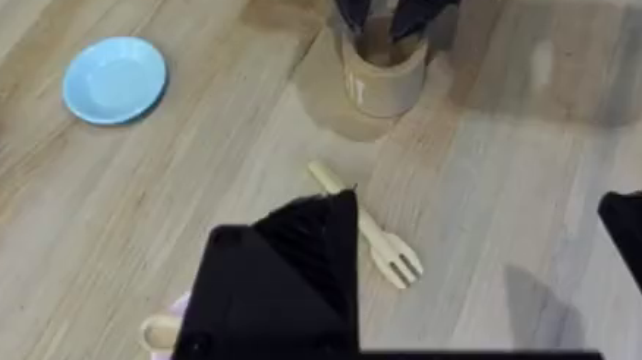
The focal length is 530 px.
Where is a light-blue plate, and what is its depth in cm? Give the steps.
Position in the image: (117, 73)
Edges: (63, 80), (166, 80)
Size in the image = 166 − 63 = 103 px
Physical size ≈ 8.0 cm
Depth = focal length × physical size ÷ size in the image = 530 × 8.0 ÷ 103 = 41.2 cm
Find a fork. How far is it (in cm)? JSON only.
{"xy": [395, 256], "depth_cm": 36.0}
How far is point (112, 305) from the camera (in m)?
0.352
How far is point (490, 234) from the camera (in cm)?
36.8
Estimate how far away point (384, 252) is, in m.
0.362
